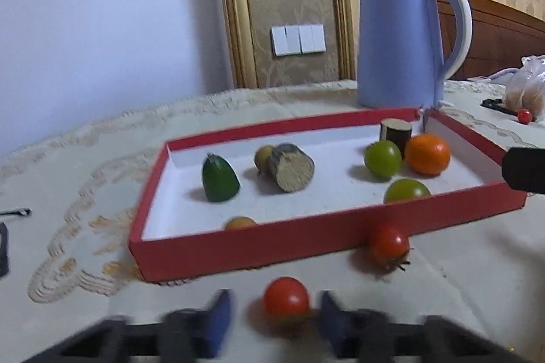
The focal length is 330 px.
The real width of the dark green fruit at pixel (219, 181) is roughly 2.8 cm.
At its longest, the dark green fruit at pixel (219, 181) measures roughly 4.2 cm.
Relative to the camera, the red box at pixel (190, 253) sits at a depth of 18.8 cm.
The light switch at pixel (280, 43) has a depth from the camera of 87.1 cm.
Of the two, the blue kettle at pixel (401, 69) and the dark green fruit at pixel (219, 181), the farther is the blue kettle.
